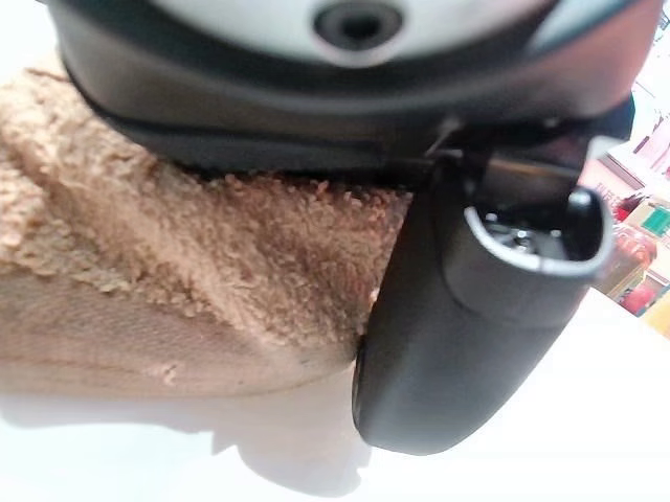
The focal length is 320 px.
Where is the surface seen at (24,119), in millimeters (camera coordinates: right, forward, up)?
(-66, 63, 29)

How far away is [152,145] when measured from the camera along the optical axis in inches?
2.37

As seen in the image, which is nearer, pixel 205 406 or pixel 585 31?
pixel 585 31

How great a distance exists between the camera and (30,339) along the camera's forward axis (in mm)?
68

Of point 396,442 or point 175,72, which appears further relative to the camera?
point 396,442

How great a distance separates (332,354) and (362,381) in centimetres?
1.1

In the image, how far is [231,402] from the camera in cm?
9.7

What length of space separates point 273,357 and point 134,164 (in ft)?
0.18

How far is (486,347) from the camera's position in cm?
6.1

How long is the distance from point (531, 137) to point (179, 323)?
0.274 ft

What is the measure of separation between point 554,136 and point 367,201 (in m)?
0.04

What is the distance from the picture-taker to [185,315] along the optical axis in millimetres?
76

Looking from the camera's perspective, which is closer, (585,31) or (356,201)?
(585,31)

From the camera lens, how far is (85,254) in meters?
0.07

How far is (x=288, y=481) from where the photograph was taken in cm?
8.9

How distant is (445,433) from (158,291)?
7.6cm

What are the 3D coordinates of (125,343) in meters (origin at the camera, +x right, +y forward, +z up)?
(-0.053, 0.074, -0.019)

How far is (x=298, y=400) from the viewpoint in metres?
0.11

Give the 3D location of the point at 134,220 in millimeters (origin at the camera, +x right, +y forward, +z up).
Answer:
(-47, 68, 9)

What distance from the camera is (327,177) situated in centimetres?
7.5

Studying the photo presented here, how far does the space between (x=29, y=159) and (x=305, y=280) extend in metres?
0.06
